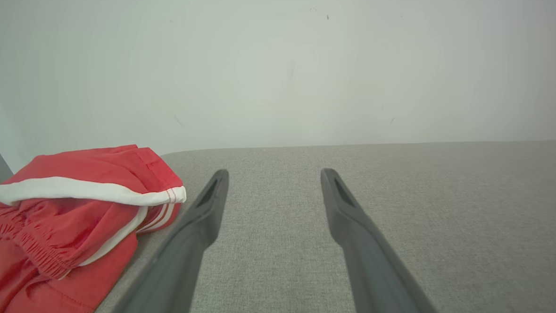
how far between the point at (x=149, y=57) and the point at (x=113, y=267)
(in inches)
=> 21.9in
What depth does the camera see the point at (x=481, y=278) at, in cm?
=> 19.8cm
